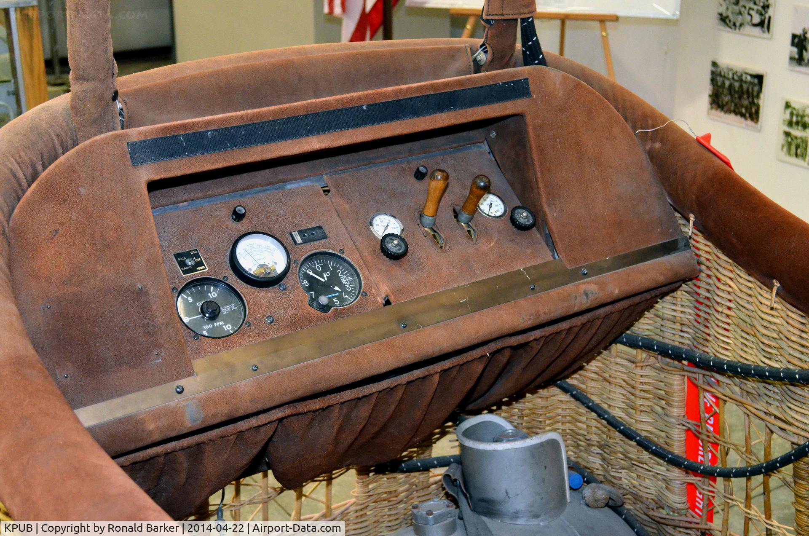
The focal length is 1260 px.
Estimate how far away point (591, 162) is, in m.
2.084
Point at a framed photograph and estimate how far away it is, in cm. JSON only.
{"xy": [736, 95], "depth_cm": 364.1}
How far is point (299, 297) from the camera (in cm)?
187.0
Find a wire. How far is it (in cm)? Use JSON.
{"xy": [667, 124], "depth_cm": 217.8}
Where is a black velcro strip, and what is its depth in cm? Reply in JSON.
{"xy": [321, 124], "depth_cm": 186.9}
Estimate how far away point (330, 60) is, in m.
2.085
